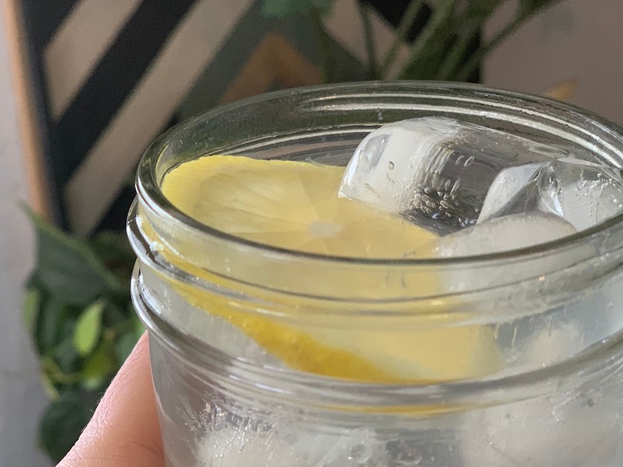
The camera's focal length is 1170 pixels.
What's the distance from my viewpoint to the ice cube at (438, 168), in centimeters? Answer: 19.2
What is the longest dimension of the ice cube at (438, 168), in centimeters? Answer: 3.7
